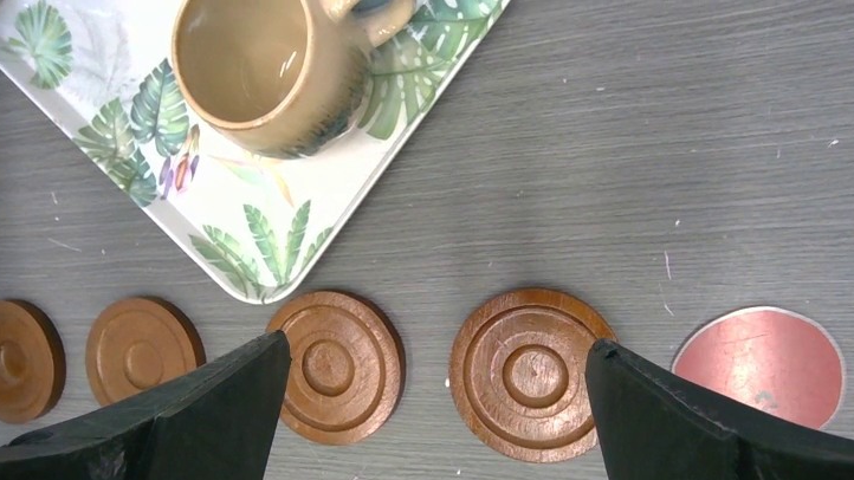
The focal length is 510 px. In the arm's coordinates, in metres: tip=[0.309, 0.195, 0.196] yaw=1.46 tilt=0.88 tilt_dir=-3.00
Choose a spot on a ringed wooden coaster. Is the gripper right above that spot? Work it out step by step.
Ringed wooden coaster: pixel (525, 339)
Where the gripper would land: (520, 308)
Offset right in the picture ~ 0.003 m
Offset up in the picture ~ -0.020 m
Picture right, in the arm's axes = (cos(yaw), sin(yaw)) = (cos(1.46), sin(1.46)) = (0.111, 0.994)
Picture up, in the arm's axes = (-sin(yaw), cos(yaw)) = (-0.994, 0.111)
Move = offset right * picture right + offset up * picture up = 0.003 * (0.111, 0.994) + (-0.020) * (-0.994, 0.111) = (0.020, 0.001) m
Target = tip + move = (0.309, 0.195) + (0.020, 0.001) = (0.329, 0.196) m
Length of the move = sqrt(0.020**2 + 0.001**2) = 0.02002 m
Lined up (within 0.02 m)? 0.02002 >= 0.02, so no
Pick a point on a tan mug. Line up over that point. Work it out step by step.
Tan mug: pixel (271, 53)
Where the gripper would land: (520, 308)
Offset right in the picture ~ -0.152 m
Offset up in the picture ~ 0.161 m
Picture right, in the arm's axes = (cos(yaw), sin(yaw)) = (cos(1.46), sin(1.46)) = (0.111, 0.994)
Picture up, in the arm's axes = (-sin(yaw), cos(yaw)) = (-0.994, 0.111)
Move = offset right * picture right + offset up * picture up = -0.152 * (0.111, 0.994) + 0.161 * (-0.994, 0.111) = (-0.177, -0.133) m
Target = tip + move = (0.309, 0.195) + (-0.177, -0.133) = (0.132, 0.062) m
Length of the move = sqrt((-0.177)**2 + (-0.133)**2) = 0.221 m
Lined up before moving (within 0.02 m)? 0.221 >= 0.02, so no
